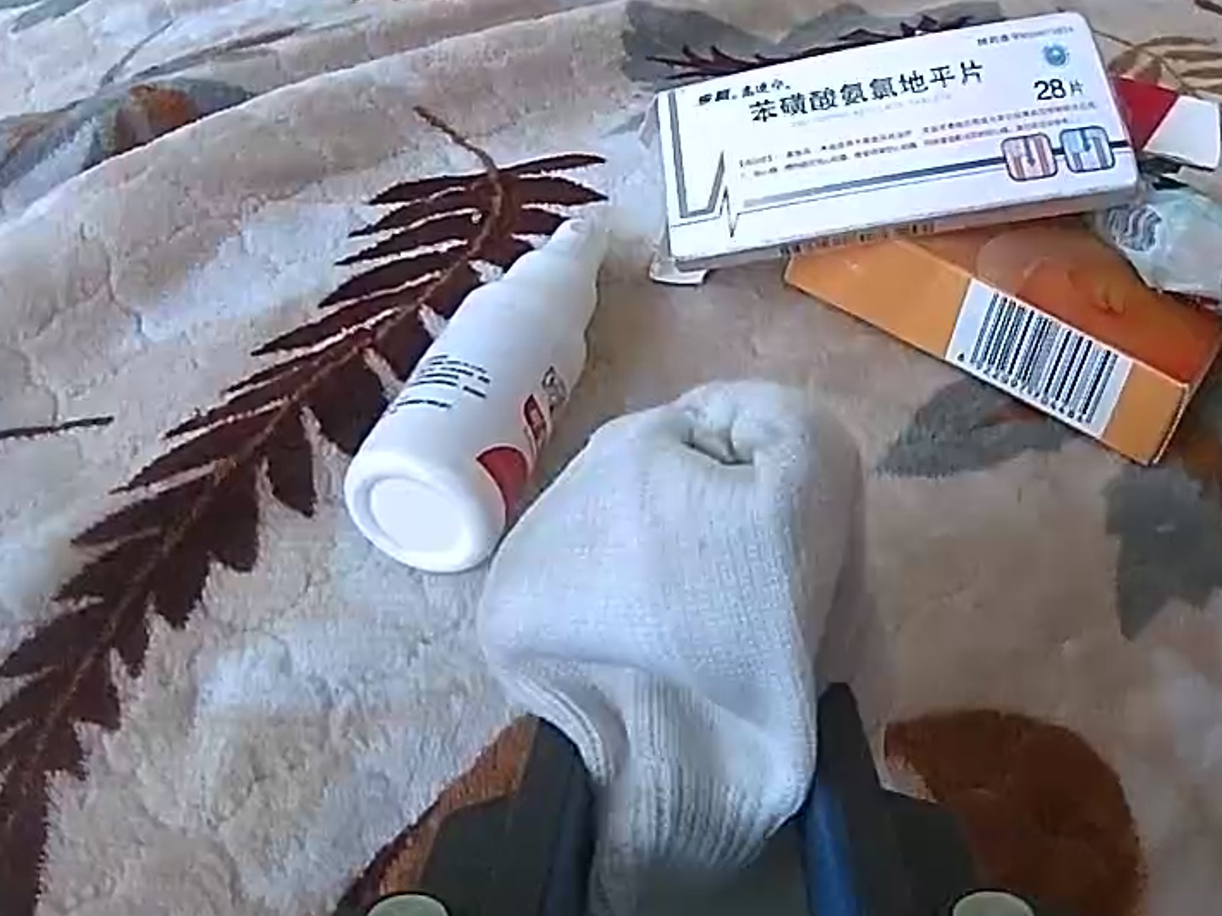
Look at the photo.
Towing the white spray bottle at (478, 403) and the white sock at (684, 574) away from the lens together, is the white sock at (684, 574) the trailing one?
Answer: yes
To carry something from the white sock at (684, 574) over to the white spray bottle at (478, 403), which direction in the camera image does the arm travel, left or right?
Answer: left
